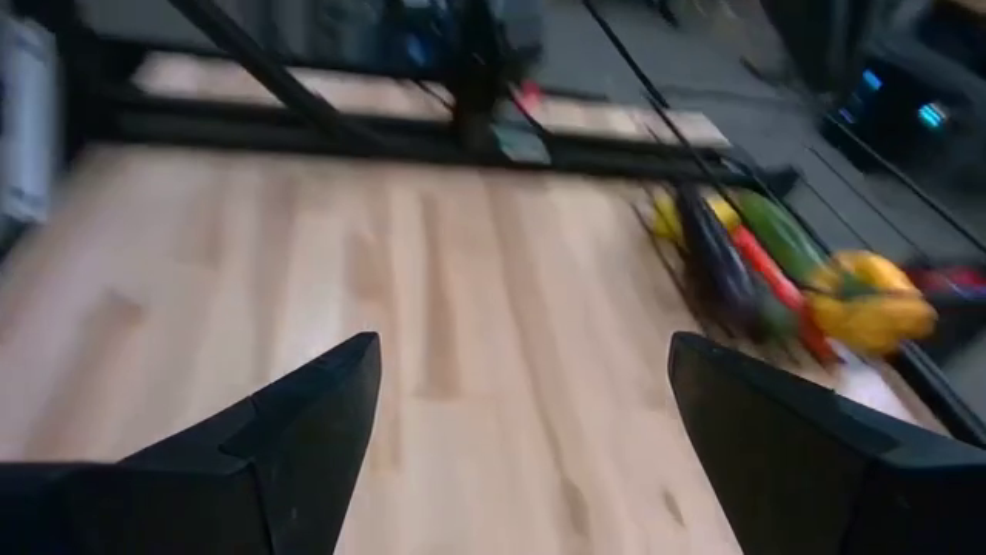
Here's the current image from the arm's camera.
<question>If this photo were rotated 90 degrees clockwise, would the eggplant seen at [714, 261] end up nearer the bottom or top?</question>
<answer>Bottom.</answer>
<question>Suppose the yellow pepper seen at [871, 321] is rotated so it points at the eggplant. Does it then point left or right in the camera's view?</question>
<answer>Left.</answer>
